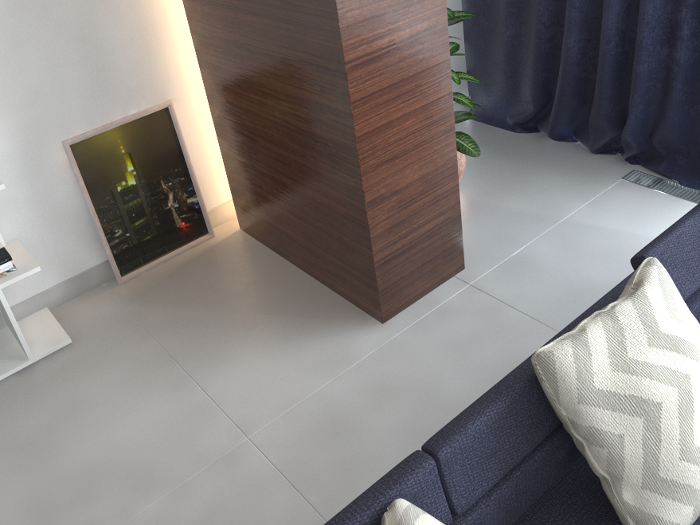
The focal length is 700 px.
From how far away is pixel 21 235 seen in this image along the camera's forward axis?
2.86 meters

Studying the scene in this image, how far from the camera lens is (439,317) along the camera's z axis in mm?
2693

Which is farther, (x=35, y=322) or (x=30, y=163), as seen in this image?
(x=35, y=322)

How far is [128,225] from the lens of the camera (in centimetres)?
310

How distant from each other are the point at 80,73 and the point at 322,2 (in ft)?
4.02

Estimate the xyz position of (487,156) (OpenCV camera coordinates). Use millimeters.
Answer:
(724, -556, 3669)

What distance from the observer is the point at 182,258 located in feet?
10.7

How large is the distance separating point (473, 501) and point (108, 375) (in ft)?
5.40

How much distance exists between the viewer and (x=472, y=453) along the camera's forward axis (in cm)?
149

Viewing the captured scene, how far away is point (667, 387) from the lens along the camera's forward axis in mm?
1500

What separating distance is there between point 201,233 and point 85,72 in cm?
93

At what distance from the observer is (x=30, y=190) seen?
2813 millimetres

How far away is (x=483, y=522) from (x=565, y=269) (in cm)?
149

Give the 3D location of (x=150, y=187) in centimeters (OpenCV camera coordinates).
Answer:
(-89, -33, 311)

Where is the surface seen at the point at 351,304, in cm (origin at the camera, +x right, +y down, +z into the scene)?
(1, 16, 283)

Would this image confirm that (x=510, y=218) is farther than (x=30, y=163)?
Yes

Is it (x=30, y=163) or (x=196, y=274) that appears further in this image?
(x=196, y=274)

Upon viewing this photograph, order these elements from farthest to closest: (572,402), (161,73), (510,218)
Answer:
1. (510,218)
2. (161,73)
3. (572,402)

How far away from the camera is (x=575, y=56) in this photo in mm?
3358

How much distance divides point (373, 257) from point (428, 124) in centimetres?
51

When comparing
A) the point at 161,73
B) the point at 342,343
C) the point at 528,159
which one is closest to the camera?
the point at 342,343

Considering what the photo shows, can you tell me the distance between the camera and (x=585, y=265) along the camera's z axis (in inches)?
111

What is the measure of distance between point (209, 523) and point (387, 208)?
45.0 inches
